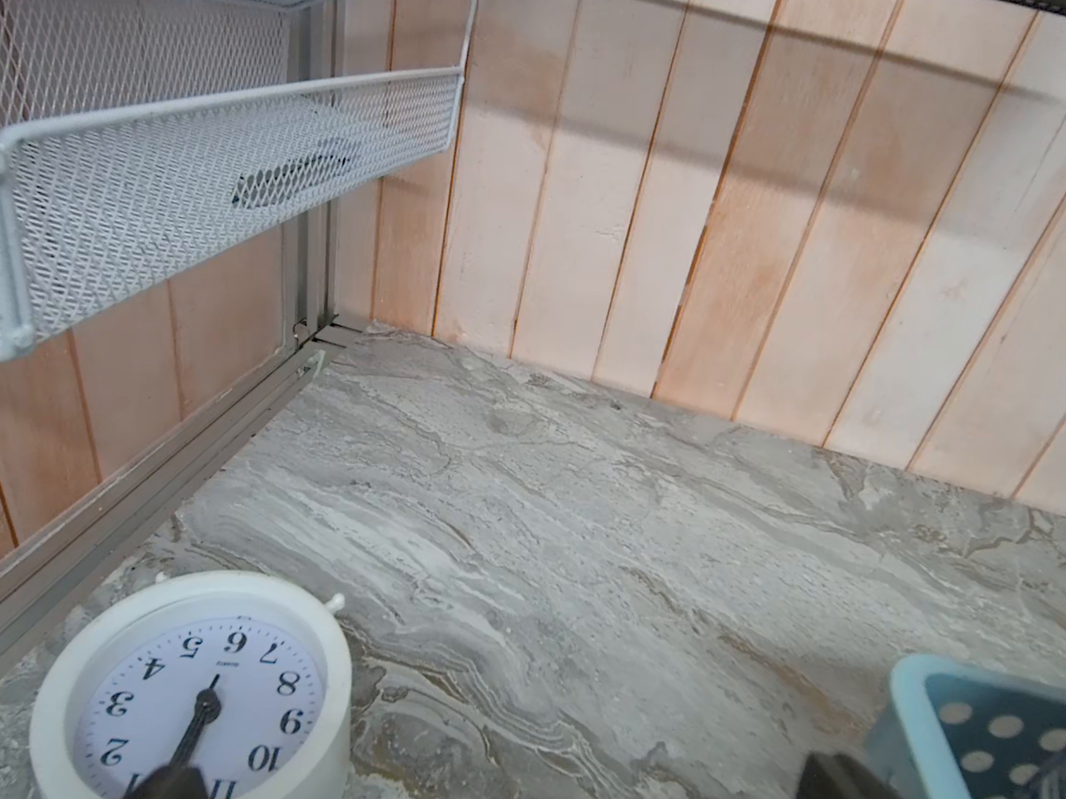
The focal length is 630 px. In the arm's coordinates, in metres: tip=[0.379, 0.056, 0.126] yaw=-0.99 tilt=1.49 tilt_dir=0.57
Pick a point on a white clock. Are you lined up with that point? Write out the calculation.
White clock: at (204, 704)
Going straight down, the gripper lands: below the picture
Offset right in the picture: about -0.076 m
Offset up in the picture: about 0.063 m
Picture right, in the arm's axes = (cos(yaw), sin(yaw)) = (cos(-0.99), sin(-0.99)) = (0.549, -0.836)
Picture up, in the arm's axes = (-sin(yaw), cos(yaw)) = (0.836, 0.549)
Move = offset right * picture right + offset up * picture up = -0.076 * (0.549, -0.836) + 0.063 * (0.836, 0.549) = (0.011, 0.098) m
Goal = tip + move = (0.379, 0.056) + (0.011, 0.098) = (0.390, 0.154) m
Length of the move = sqrt(0.011^2 + 0.098^2) = 0.099 m
Lined up (within 0.02 m)? 0.099 >= 0.02, so no
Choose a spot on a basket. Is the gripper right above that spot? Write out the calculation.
Basket: at (922, 704)
Going straight down, the gripper lands: below the picture
Offset right in the picture: about 0.124 m
Offset up in the picture: about 0.055 m
Picture right, in the arm's axes = (cos(yaw), sin(yaw)) = (cos(-0.99), sin(-0.99)) = (0.549, -0.836)
Picture up, in the arm's axes = (-sin(yaw), cos(yaw)) = (0.836, 0.549)
Move = offset right * picture right + offset up * picture up = 0.124 * (0.549, -0.836) + 0.055 * (0.836, 0.549) = (0.114, -0.073) m
Goal = tip + move = (0.379, 0.056) + (0.114, -0.073) = (0.493, -0.017) m
Length of the move = sqrt(0.114^2 + (-0.073)^2) = 0.135 m
Lined up (within 0.02 m)? 0.135 >= 0.02, so no
